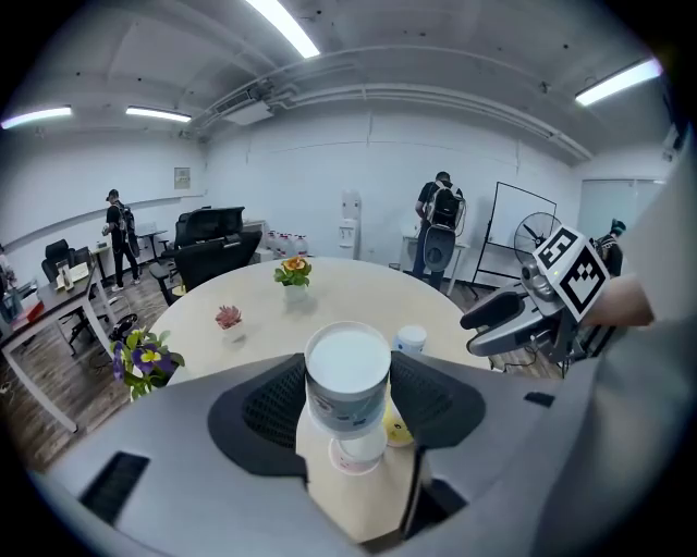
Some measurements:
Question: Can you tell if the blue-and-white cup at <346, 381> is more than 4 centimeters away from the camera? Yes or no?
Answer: yes

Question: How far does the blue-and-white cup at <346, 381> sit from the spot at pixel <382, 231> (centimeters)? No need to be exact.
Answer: approximately 270 centimeters

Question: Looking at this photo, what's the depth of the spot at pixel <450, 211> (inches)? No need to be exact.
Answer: approximately 58 inches

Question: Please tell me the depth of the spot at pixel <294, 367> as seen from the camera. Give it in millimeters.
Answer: approximately 77 millimeters

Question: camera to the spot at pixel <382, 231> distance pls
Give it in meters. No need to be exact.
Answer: approximately 2.60 meters

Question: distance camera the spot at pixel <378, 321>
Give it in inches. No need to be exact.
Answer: approximately 17 inches

